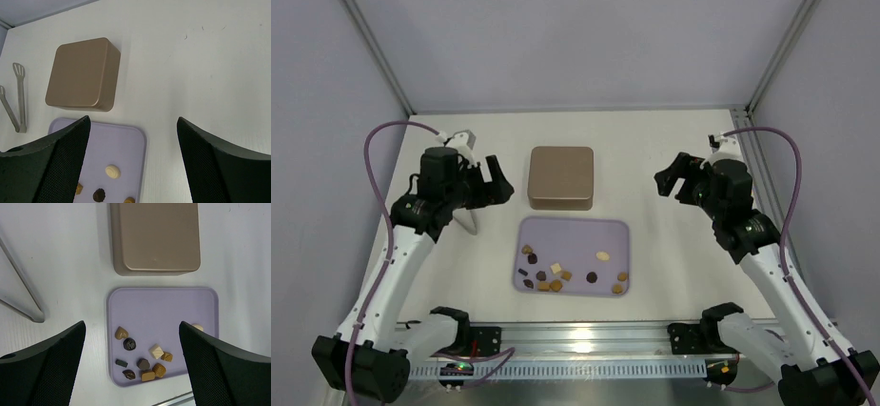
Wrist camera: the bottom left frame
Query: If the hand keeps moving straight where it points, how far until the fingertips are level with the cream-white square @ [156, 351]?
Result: 8.2 centimetres
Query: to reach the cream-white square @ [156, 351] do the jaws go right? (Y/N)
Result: Y
